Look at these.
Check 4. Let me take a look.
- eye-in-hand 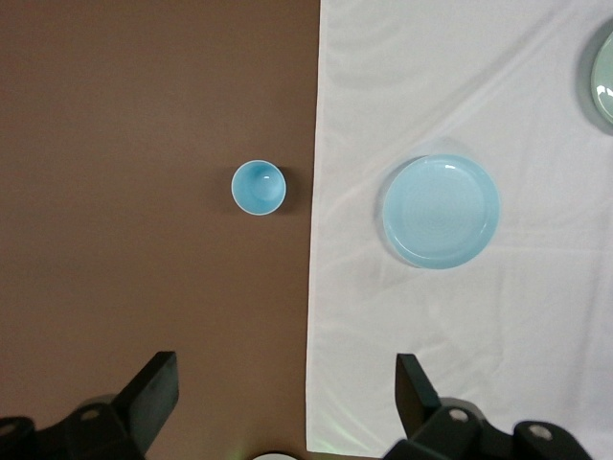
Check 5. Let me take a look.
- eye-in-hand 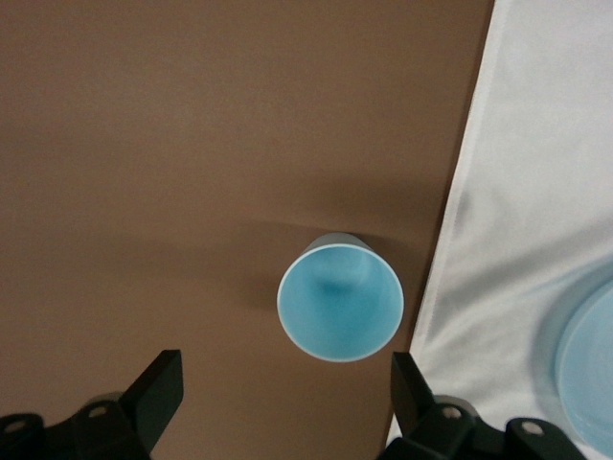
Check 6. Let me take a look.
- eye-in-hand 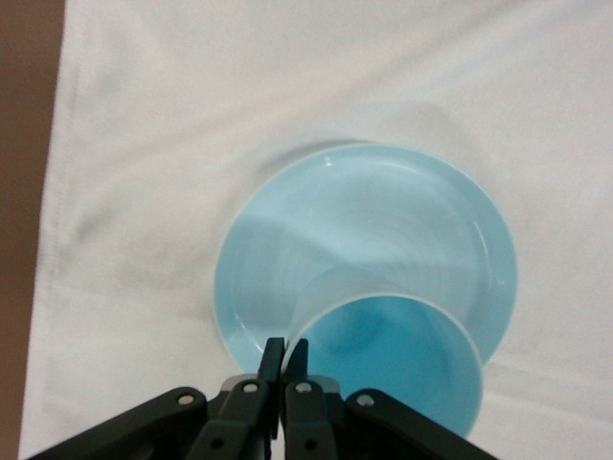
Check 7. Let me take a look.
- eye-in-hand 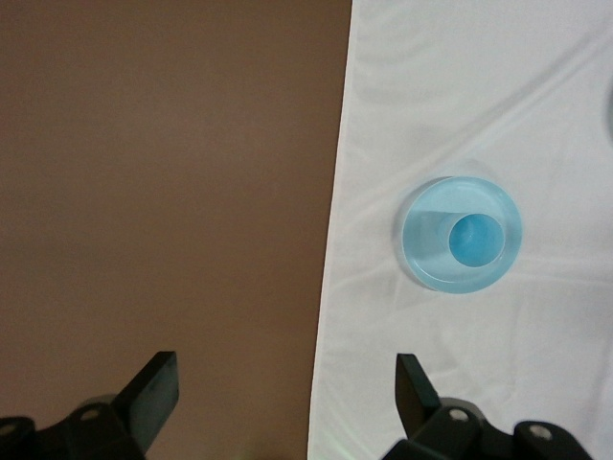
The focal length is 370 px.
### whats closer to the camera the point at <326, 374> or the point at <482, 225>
the point at <482, 225>

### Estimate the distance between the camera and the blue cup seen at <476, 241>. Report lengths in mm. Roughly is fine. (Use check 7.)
554 mm

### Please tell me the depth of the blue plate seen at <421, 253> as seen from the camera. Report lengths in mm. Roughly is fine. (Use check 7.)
588 mm

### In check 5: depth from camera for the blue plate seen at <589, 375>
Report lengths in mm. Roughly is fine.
314 mm

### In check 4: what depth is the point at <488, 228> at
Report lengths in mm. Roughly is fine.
598 mm

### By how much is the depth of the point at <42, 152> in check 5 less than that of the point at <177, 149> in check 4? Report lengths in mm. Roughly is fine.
294 mm

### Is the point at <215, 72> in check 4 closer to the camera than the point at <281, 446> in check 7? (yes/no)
yes

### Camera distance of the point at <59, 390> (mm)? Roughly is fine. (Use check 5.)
342 mm

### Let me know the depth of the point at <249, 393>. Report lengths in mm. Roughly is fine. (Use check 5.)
337 mm

